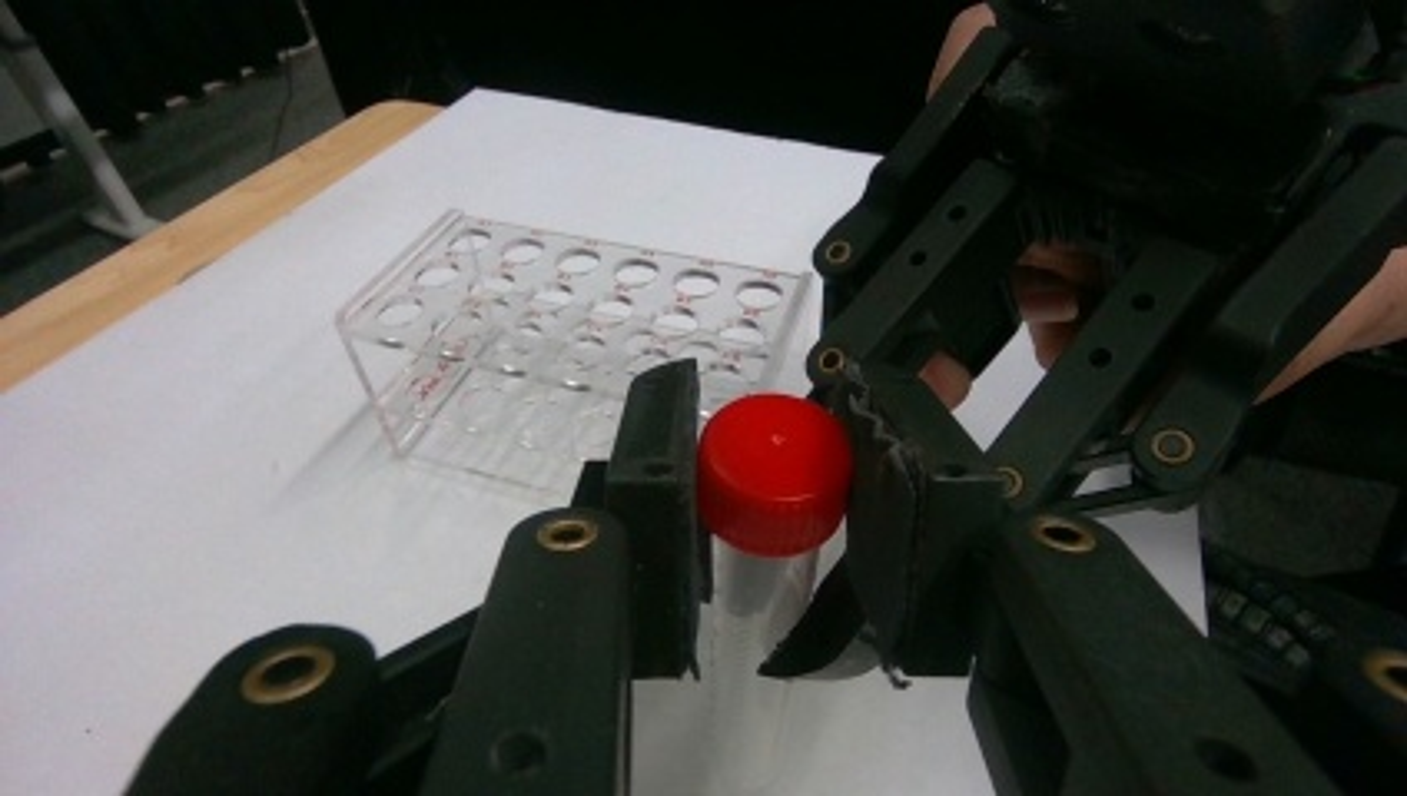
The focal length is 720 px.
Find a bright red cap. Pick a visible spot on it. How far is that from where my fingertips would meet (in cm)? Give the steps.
Where the fingertips would meet: pixel (769, 440), depth ≈ 11.2 cm
Bright red cap: pixel (774, 449), depth ≈ 9.9 cm
Ahead = object depth - fingertip depth = 9.9 - 11.2 = -1.3 cm
Right of the fingertips ≈ -0.1 cm
Down from the fingertips ≈ 0.0 cm
Total distance = sqrt(ahead^2 + right^2 + down^2) = sqrt((-1.3)^2 + (-0.1)^2 + 0.0^2) = 1.3 cm
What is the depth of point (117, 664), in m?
0.23
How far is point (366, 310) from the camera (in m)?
0.25
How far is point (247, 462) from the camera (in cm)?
29.6
